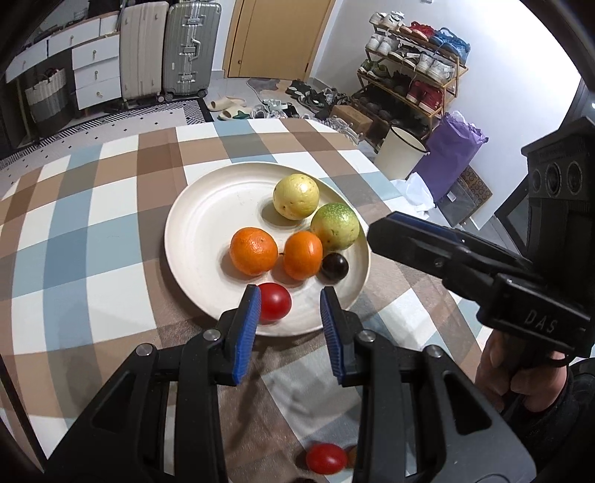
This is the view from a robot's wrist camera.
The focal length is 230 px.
> Suppose the image is mirrored top-to-bottom; is the red cherry tomato at pixel (274, 302) then positioned higher in it than the green-yellow fruit at pixel (335, 227)?
A) no B) yes
B) yes
> Which thirds line would the cream plate at pixel (193, 223) have to cross the centre of the frame to reach: left or right?
A) left B) right
B) right
